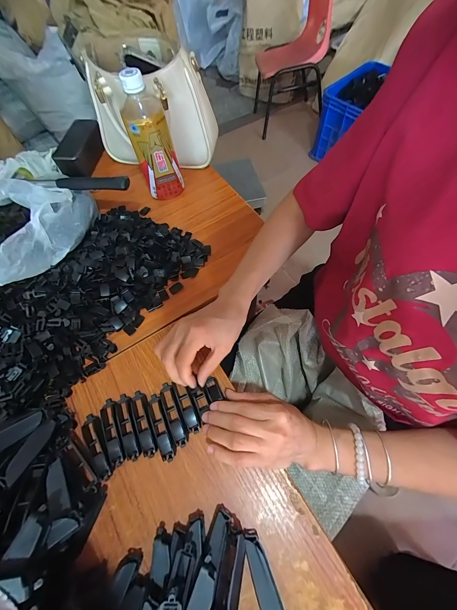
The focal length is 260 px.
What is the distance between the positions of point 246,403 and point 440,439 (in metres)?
0.209

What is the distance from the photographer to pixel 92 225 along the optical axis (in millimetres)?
453

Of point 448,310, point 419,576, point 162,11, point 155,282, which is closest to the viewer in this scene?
point 448,310

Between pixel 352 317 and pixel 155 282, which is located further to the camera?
pixel 155 282

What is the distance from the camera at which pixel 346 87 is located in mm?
1168

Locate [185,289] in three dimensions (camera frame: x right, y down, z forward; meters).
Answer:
(-0.068, -0.025, 0.403)

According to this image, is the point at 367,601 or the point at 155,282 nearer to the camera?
the point at 367,601

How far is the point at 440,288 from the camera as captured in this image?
18.6 cm

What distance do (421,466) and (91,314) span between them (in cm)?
43.4

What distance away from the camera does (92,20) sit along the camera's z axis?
1046 millimetres

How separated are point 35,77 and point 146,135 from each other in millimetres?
1314

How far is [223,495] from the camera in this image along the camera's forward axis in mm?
285

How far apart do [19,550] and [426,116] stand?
1.467 feet

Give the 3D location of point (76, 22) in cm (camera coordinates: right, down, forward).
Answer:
(-39.2, -72.7, 65.9)

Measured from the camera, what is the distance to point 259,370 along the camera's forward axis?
47.4cm

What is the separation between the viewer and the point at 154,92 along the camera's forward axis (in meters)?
0.400

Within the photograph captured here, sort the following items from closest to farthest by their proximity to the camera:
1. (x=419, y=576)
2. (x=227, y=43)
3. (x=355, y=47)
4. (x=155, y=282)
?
(x=155, y=282) < (x=419, y=576) < (x=355, y=47) < (x=227, y=43)

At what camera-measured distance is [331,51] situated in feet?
4.553

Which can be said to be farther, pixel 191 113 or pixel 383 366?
pixel 191 113

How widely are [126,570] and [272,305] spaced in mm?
376

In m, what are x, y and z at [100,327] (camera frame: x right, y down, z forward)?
(-0.182, 0.033, 0.364)

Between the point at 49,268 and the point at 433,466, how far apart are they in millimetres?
537

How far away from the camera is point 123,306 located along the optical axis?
375 mm
